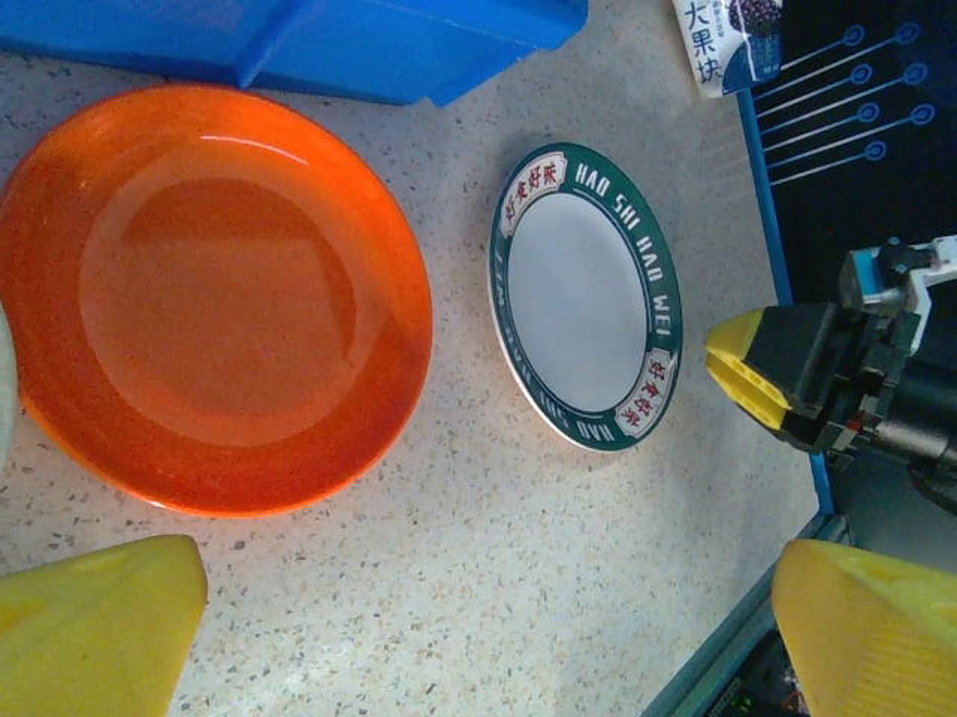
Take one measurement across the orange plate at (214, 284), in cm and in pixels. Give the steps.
Physical size ≈ 14.6 cm
Opposite edges: (167, 86), (265, 512)
Size in pixels = √((265 - 167)² + (512 - 86)²) = 437 px
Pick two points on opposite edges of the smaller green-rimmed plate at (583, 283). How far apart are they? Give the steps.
Physical size ≈ 17.7 cm
Opposite edges: (566, 144), (604, 450)
Size in pixels = √((604 - 566)² + (450 - 144)²) = 308 px
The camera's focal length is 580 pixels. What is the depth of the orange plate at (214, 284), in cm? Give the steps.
Depth = focal length × physical size / size in pixels = 580 × 14.6 / 437 = 19.4 cm
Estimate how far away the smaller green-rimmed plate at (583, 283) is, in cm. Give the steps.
Depth = focal length × physical size / size in pixels = 580 × 17.7 / 308 = 33.3 cm
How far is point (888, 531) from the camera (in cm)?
59.2
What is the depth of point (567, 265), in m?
0.35
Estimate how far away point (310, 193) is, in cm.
23.5
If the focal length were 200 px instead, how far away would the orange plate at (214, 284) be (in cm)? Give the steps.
Depth = focal length × physical size / size in pixels = 200 × 14.6 / 437 = 6.7 cm
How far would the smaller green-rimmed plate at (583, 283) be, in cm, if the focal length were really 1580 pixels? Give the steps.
Depth = focal length × physical size / size in pixels = 1580 × 17.7 / 308 = 90.8 cm
